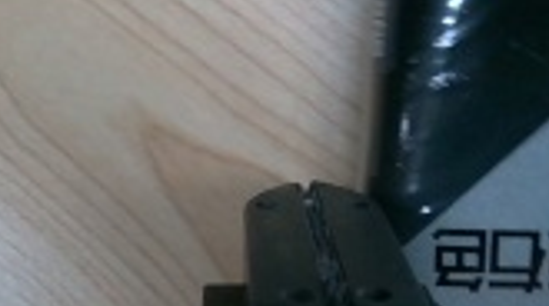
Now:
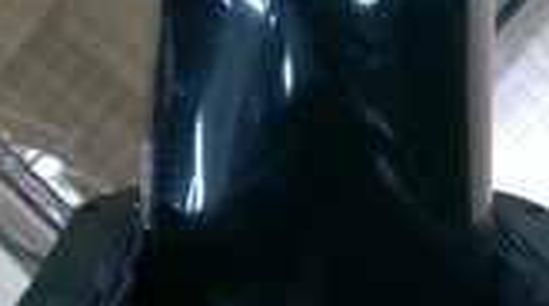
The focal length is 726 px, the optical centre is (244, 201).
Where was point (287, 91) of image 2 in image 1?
moved
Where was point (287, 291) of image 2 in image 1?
moved
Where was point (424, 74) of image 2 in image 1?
moved
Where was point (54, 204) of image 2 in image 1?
out of view
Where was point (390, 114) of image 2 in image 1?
moved
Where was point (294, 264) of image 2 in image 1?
moved
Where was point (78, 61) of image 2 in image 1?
out of view
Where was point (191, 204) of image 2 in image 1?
moved
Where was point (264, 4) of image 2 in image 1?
out of view
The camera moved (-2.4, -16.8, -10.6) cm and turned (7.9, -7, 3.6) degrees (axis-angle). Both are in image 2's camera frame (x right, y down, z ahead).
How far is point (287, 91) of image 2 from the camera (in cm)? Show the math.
Same point in image 1: it moved, so can't triangulate
Depth by eye ≈ 7.5 cm
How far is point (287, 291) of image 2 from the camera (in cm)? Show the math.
Same point in image 1: it moved, so can't triangulate
Depth by eye ≈ 7.5 cm
